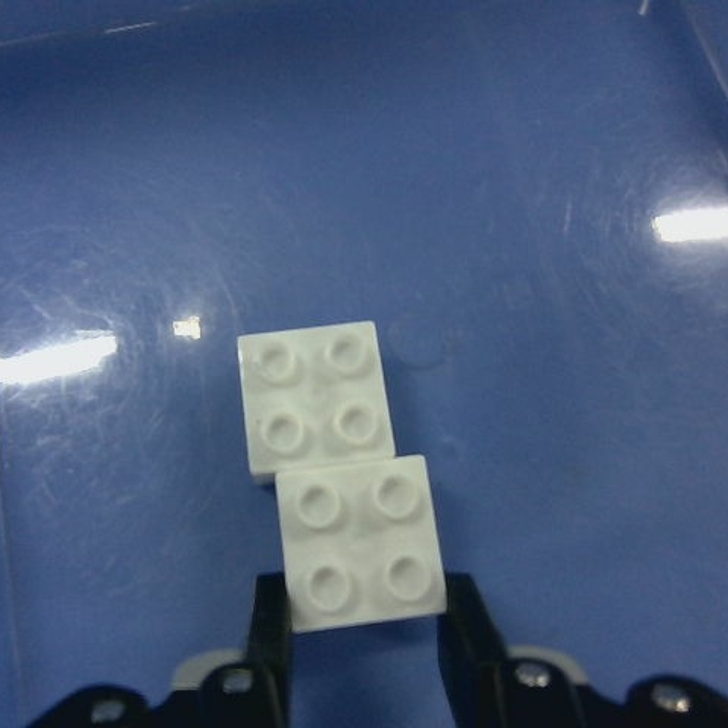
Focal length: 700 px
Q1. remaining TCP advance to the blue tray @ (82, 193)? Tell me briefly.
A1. Estimated 1.6 inches.

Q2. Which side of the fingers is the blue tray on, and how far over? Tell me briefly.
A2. Just about 2.9 inches to the left.

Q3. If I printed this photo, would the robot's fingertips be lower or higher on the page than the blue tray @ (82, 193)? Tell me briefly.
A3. In the photo, the robot's fingertips appear lower than the blue tray @ (82, 193).

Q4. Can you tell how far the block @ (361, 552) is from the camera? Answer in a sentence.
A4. It's about 5.7 inches away.

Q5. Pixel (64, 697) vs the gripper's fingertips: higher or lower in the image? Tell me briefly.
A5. In the image, pixel (64, 697) appears lower than the gripper's fingertips.

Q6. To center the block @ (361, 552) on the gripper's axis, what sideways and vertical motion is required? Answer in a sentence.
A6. That's 0.1 inches to the left and 0.8 inches up.

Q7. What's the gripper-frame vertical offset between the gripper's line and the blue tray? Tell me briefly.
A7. About 4.0 inches up.

